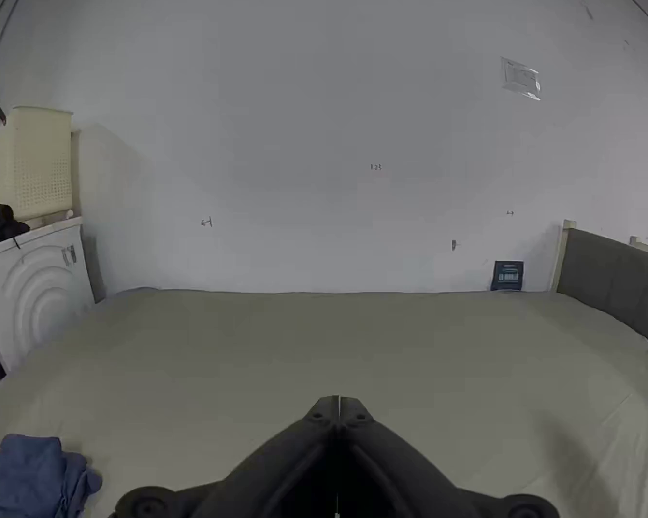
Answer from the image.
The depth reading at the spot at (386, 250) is 1032 mm.
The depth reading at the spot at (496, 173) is 952 mm.
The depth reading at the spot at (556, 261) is 995 mm.
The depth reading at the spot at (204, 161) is 942 mm.
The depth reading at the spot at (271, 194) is 977 mm.
